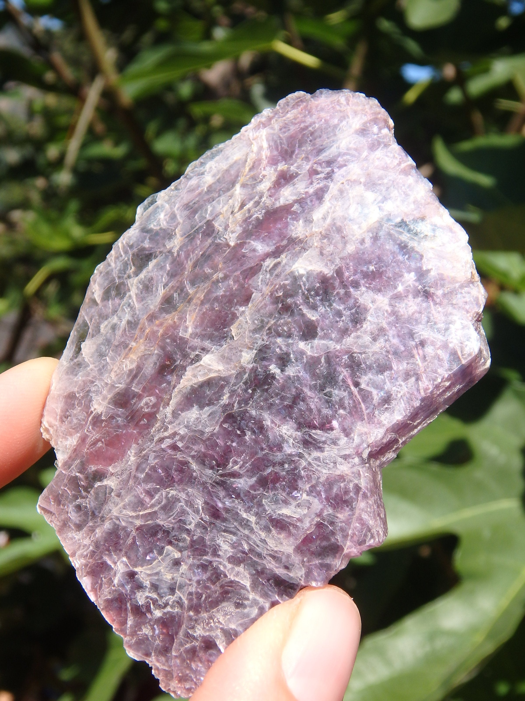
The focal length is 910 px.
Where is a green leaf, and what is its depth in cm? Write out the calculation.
Position in the image: (193, 57)
Endpoints: (120, 82), (277, 26)
Size in pixels = √((277 - 120)² + (82 - 26)²) = 167 px
Physical size ≈ 8.2 cm
Depth = focal length · physical size / size in pixels = 910 · 8.2 / 167 = 44.7 cm
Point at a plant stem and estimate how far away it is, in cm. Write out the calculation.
Position in the image: (356, 65)
Endpoints: (349, 89), (364, 38)
Size in pixels = √((364 - 349)² + (89 - 38)²) = 53 px
Physical size ≈ 2.9 cm
Depth = focal length · physical size / size in pixels = 910 · 2.9 / 53 = 49.8 cm
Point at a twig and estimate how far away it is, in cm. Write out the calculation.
Position in the image: (83, 122)
Endpoints: (65, 172), (101, 73)
Size in pixels = √((101 - 65)² + (172 - 73)²) = 105 px
Physical size ≈ 5.7 cm
Depth = focal length · physical size / size in pixels = 910 · 5.7 / 105 = 49.4 cm
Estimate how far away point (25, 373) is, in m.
0.373
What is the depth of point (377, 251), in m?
0.332
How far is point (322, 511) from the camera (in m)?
0.331
